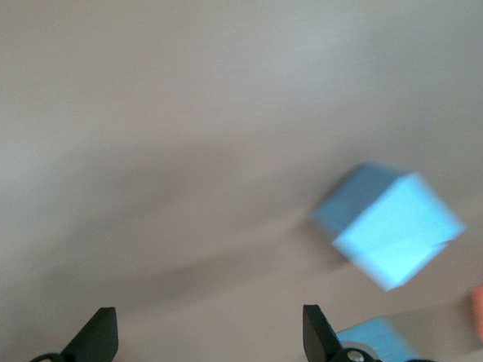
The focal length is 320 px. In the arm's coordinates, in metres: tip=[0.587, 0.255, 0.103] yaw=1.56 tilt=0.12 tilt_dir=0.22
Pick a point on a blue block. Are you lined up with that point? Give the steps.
Blue block: pixel (387, 224)
Spot straight below the gripper: (213, 240)
Offset right in the image ≈ 0.118 m
Offset up in the image ≈ 0.029 m
Image right, in the arm's axes = (cos(yaw), sin(yaw)) = (cos(1.56), sin(1.56)) = (0.011, 1.000)
Image up, in the arm's axes = (-sin(yaw), cos(yaw)) = (-1.000, 0.011)
Move = offset right * image right + offset up * image up = 0.118 * (0.011, 1.000) + 0.029 * (-1.000, 0.011) = (-0.028, 0.118) m
New position = tip + move = (0.587, 0.255) + (-0.028, 0.118) = (0.559, 0.373) m
Length of the move = sqrt((-0.028)^2 + 0.118^2) = 0.121 m
Lined up (within 0.02 m)? 0.121 >= 0.02, so no
